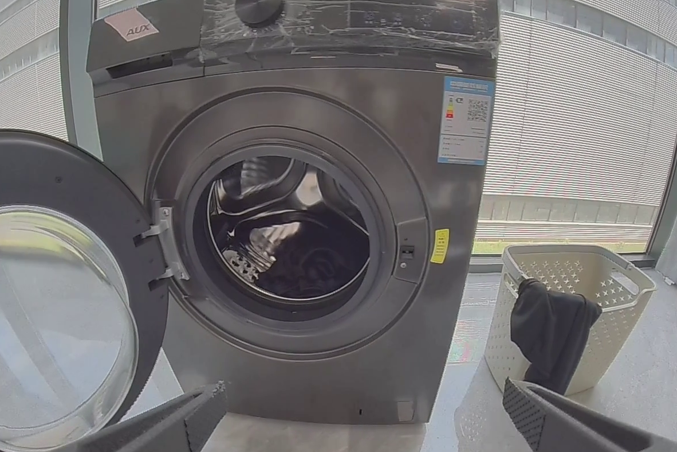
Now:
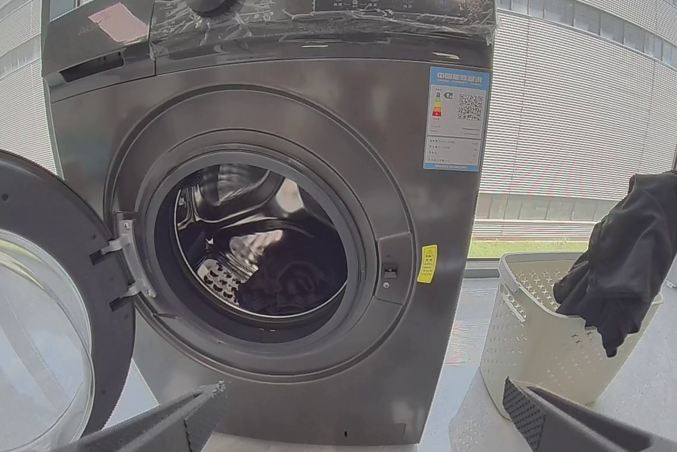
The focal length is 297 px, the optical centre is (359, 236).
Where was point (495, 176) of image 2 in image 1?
[499, 177]
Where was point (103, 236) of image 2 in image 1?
[146, 220]
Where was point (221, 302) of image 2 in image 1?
[248, 285]
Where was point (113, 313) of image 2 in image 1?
[150, 293]
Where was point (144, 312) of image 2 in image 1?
[176, 294]
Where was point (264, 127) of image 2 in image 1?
[301, 124]
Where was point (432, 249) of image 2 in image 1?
[444, 232]
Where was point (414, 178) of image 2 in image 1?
[429, 171]
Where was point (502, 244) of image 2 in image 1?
[504, 243]
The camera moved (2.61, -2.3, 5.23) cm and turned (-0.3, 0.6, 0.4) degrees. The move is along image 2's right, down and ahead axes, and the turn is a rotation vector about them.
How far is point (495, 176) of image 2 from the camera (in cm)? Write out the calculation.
In image 1: (499, 177)
Lens distortion: too large to triangulate
Depth ≈ 112.2 cm
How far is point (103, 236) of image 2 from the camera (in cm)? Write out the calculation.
In image 1: (146, 220)
Lens distortion: too large to triangulate
Depth ≈ 32.5 cm
